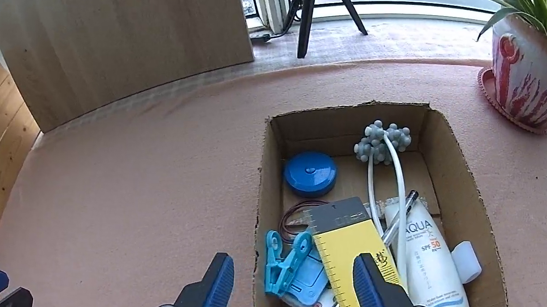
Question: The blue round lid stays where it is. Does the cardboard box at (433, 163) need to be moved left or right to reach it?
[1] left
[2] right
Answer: 1

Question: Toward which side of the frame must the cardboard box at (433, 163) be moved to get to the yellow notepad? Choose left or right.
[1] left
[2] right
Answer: 1

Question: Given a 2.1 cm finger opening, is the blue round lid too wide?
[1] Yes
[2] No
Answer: 1

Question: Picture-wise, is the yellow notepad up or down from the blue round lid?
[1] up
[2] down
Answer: 2

